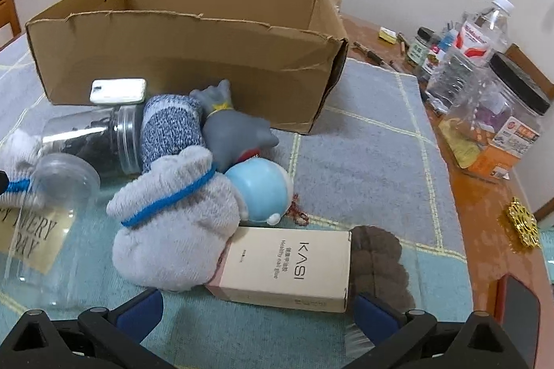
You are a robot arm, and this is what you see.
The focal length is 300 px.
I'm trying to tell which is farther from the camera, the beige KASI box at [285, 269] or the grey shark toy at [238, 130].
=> Probably the grey shark toy.
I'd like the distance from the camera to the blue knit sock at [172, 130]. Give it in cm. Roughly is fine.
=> The camera is 17 centimeters from the blue knit sock at [172, 130].
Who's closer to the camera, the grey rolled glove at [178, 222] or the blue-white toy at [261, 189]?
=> The grey rolled glove is in front.
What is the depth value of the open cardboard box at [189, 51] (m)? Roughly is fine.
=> The camera is 0.20 meters from the open cardboard box at [189, 51].
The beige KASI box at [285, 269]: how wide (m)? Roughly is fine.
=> My estimate is 0.04 meters.
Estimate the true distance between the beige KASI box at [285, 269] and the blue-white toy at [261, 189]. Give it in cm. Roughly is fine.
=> Looks like 5 centimeters.
